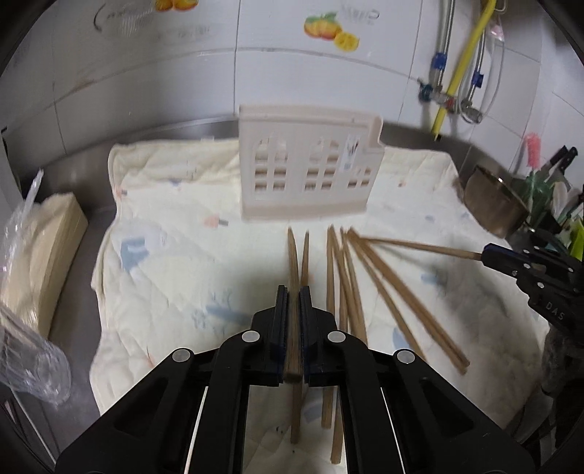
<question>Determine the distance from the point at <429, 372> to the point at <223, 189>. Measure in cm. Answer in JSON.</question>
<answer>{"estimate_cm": 33.6}</answer>
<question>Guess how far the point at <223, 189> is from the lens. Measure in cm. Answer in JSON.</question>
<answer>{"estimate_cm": 32.9}</answer>
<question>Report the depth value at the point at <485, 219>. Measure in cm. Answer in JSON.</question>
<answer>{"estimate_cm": 34.5}</answer>
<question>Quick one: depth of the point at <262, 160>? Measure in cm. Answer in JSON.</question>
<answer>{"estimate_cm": 24.0}</answer>
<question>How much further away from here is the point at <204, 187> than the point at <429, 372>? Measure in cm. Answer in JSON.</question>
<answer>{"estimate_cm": 27.1}</answer>
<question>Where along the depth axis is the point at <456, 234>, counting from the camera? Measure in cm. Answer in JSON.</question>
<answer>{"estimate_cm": 32.6}</answer>
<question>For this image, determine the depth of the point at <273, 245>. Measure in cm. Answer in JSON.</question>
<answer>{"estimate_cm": 27.3}</answer>
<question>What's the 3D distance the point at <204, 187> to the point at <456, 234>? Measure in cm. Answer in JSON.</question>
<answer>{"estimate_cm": 43.4}</answer>
